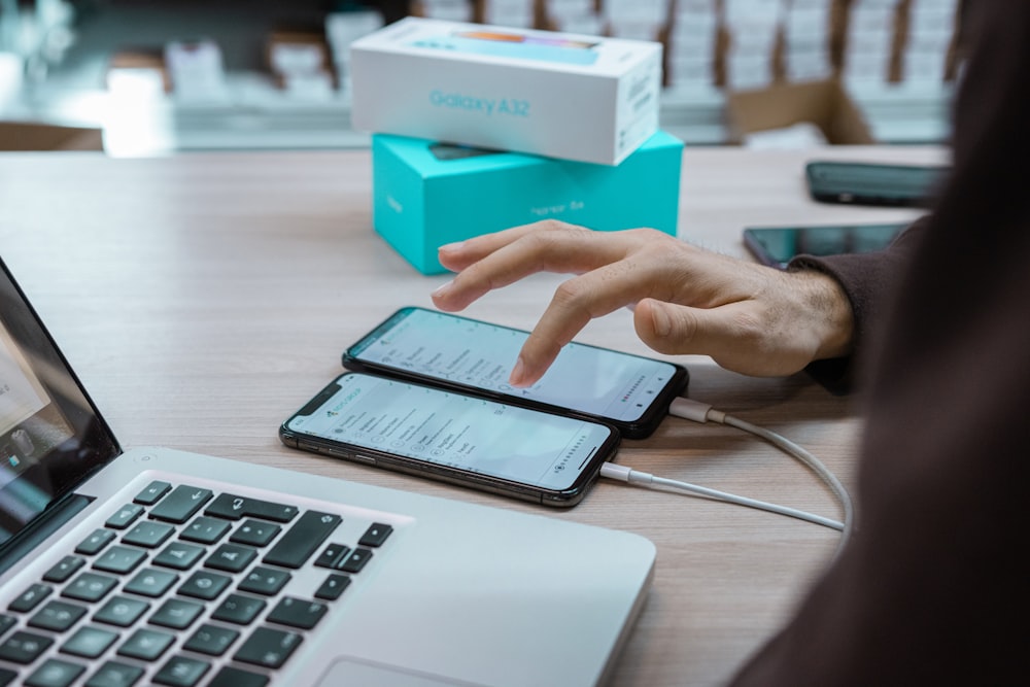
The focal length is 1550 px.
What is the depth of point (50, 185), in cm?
93.7
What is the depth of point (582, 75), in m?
0.818
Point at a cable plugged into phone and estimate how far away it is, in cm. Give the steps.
Pixel: (774, 438)
Opposite edges: (607, 462), (850, 497)
Size in the image = √((850 - 607)² + (497 - 462)²) = 246 px
Actual size ≈ 10.1 cm
Depth = focal length × actual size / size in the image = 1550 × 10.1 / 246 = 63.6 cm
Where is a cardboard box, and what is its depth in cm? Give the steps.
Pixel: (511, 191)
Opposite edges: (375, 197), (678, 184)
Size in the image = √((678 - 375)² + (197 - 184)²) = 303 px
Actual size ≈ 16.4 cm
Depth = focal length × actual size / size in the image = 1550 × 16.4 / 303 = 83.9 cm
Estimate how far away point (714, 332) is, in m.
0.665
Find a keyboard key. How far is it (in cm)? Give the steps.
Pixel: (249, 509)
Opposite edges: (208, 506), (297, 512)
Size in the image = √((297 - 208)² + (512 - 506)²) = 89 px
Actual size ≈ 3.3 cm
Depth = focal length × actual size / size in the image = 1550 × 3.3 / 89 = 57.5 cm
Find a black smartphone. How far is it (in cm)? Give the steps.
Pixel: (494, 359)
Opposite edges: (362, 338), (674, 397)
Size in the image = √((674 - 362)² + (397 - 338)²) = 318 px
Actual size ≈ 14.3 cm
Depth = focal length × actual size / size in the image = 1550 × 14.3 / 318 = 69.7 cm
